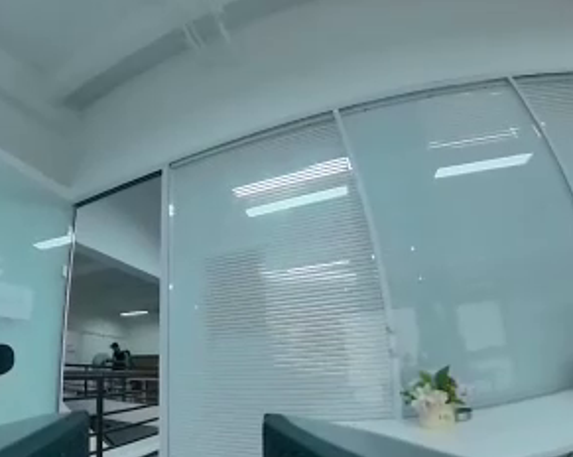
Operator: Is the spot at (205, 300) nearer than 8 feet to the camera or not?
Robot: Yep.
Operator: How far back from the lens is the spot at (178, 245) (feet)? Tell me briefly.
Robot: Seen from the camera, the spot at (178, 245) lies at a depth of 5.3 feet.
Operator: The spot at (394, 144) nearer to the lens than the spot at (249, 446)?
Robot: Nope.
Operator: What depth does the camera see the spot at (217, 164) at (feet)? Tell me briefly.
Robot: The range from the camera to the spot at (217, 164) is 5.9 feet.
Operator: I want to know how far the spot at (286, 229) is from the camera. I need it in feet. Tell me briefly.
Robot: Measured from the camera, the spot at (286, 229) is 5.1 feet away.
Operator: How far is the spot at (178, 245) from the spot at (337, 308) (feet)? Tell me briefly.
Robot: A string stretched from the spot at (178, 245) to the spot at (337, 308) would measure 3.0 feet.
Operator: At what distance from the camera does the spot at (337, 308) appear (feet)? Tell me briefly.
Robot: In this image, the depth of the spot at (337, 308) is roughly 4.4 feet.
